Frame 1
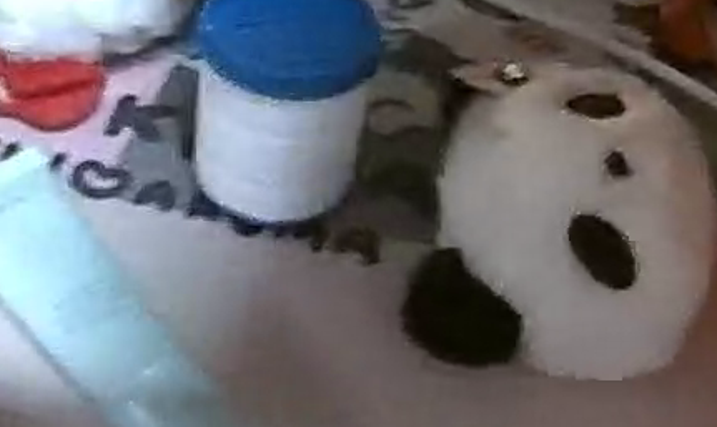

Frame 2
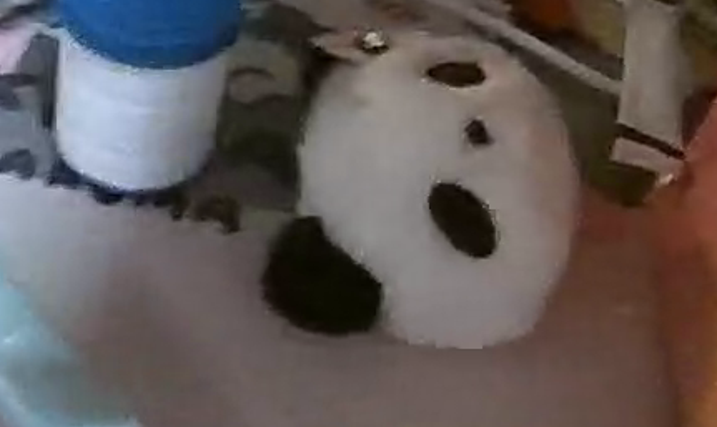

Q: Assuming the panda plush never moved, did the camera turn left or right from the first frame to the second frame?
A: right
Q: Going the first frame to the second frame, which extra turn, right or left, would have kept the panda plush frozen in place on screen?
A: left
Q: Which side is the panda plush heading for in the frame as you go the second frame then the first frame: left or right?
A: right
